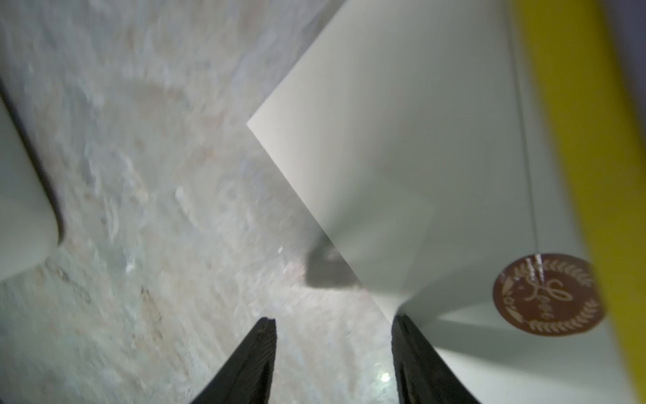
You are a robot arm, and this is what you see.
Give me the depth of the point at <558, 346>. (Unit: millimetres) ~82mm
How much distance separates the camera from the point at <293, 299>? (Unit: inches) ~4.5in
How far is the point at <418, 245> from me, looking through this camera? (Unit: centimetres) ~8.7cm
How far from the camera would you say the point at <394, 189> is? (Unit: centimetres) ~8.4cm
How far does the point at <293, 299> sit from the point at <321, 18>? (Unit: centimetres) ~11.2cm
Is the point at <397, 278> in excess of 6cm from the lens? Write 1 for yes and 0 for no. 1
